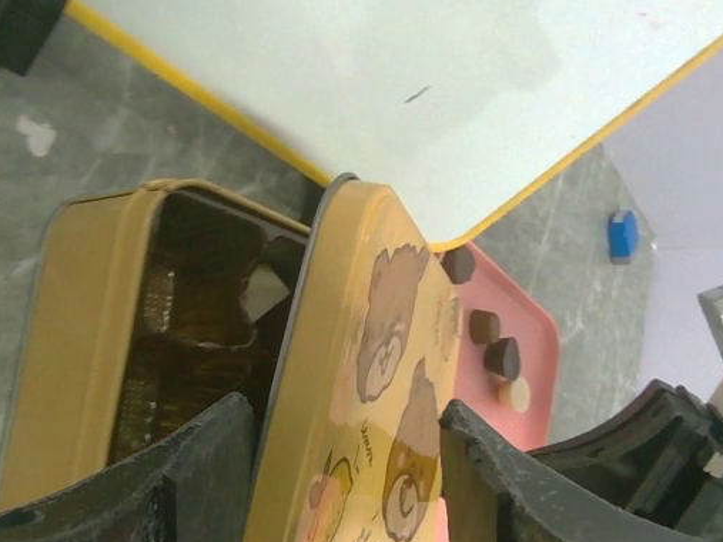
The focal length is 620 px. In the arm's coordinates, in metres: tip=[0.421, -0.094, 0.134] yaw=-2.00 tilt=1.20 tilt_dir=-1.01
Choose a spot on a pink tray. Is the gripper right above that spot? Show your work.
Pink tray: at (539, 345)
Going straight down, the gripper lands at: (82, 382)
Error right in the picture ≈ 0.398 m
Error up in the picture ≈ 0.013 m
Picture right, in the arm's axes = (cos(yaw), sin(yaw)) = (cos(-2.00), sin(-2.00)) = (-0.416, -0.909)
Picture up, in the arm's axes = (-sin(yaw), cos(yaw)) = (0.909, -0.416)
Move = error right × picture right + error up × picture up = 0.398 × (-0.416, -0.909) + 0.013 × (0.909, -0.416) = (-0.154, -0.367) m
Goal = tip + move = (0.421, -0.094) + (-0.154, -0.367) = (0.267, -0.461) m
Distance to move = √((-0.154)² + (-0.367)²) = 0.398 m
Lined up (within 0.02 m)? 0.398 ≥ 0.02, so no
